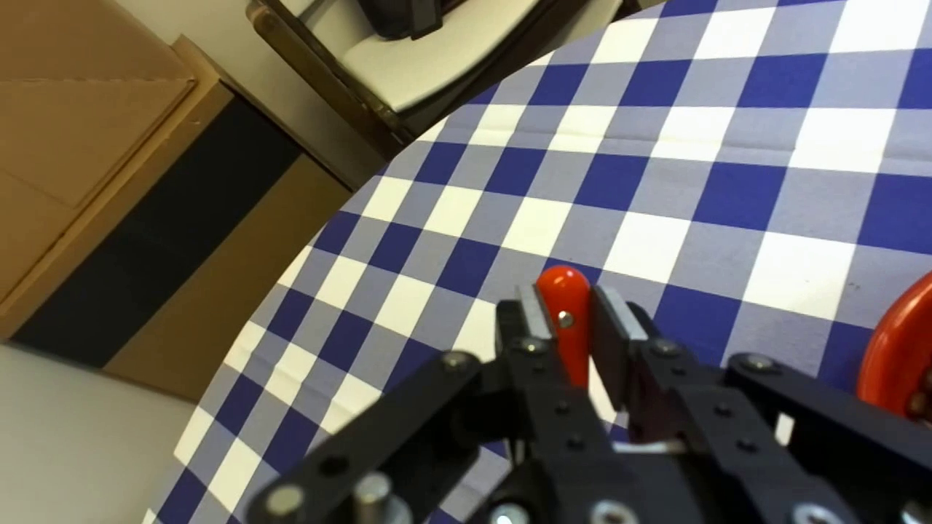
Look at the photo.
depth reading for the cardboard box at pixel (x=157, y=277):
94.8 cm
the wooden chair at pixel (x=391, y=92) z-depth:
89.9 cm
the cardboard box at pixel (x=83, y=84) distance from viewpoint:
79.3 cm
